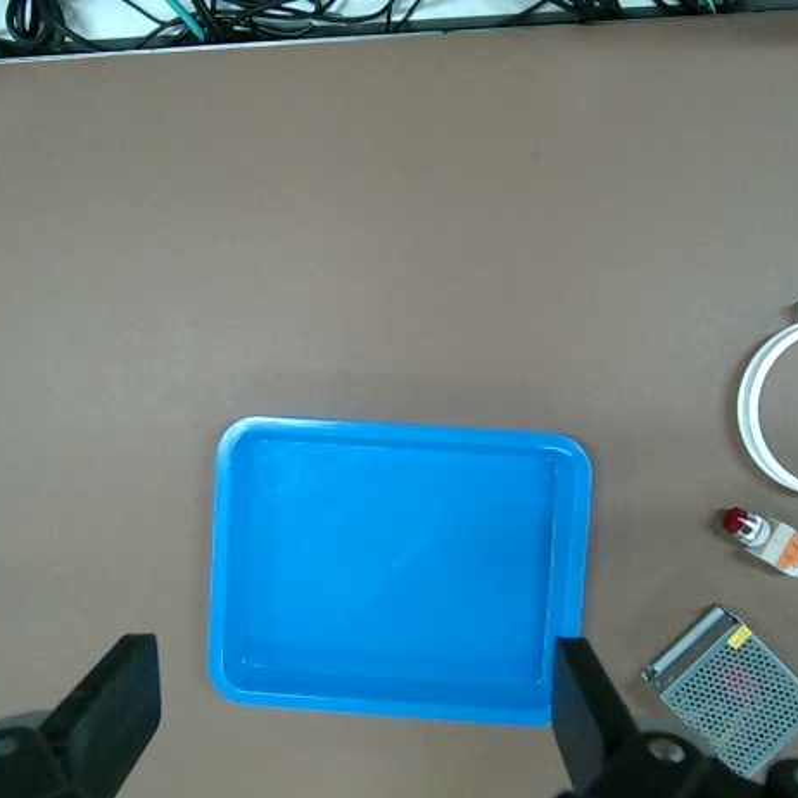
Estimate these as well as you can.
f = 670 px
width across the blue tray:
33.2 centimetres
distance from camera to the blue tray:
62.9 centimetres
